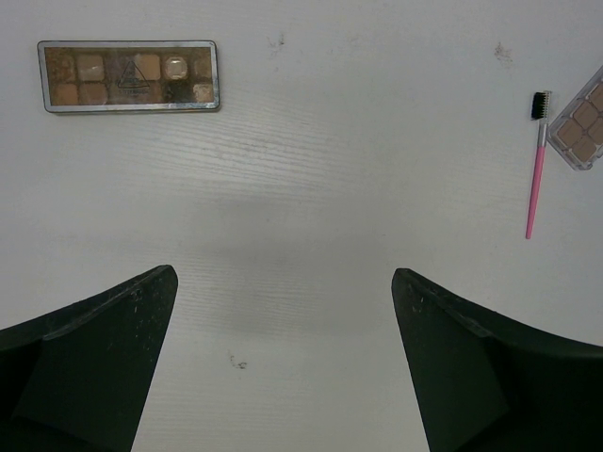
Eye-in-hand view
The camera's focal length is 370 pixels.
Question: how much further forward from the fingertips to the pink stick at (535, 184)
Measure in cm.
Answer: around 16.4cm

Question: What's the horizontal offset of the pink stick at (535, 184) from the tool tip in this view (cm)?
Answer: right by 22.1cm

